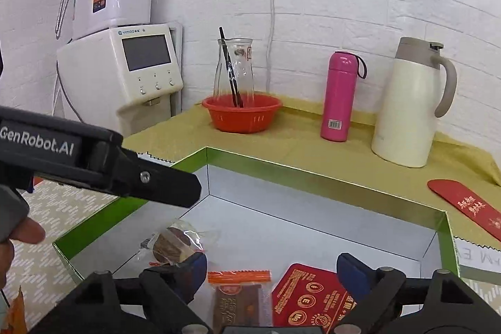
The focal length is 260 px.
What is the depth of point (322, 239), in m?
0.28
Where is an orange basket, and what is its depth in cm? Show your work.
Location: (232, 119)
Endpoints: (210, 114), (275, 113)
Span in pixels = sqrt((275 - 210)^2 + (114 - 113)^2) = 65 px
Real span ≈ 14.4 cm
Distance from the camera = focal length * real span / span in pixels = 260 * 14.4 / 65 = 57.6 cm
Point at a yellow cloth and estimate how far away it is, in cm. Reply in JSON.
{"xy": [292, 141], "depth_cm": 53.4}
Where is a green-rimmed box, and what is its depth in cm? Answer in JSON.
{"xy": [267, 215], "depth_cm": 30.8}
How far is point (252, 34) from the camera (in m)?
0.59
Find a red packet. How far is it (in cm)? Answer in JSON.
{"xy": [453, 192], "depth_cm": 39.2}
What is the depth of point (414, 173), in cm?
45.7
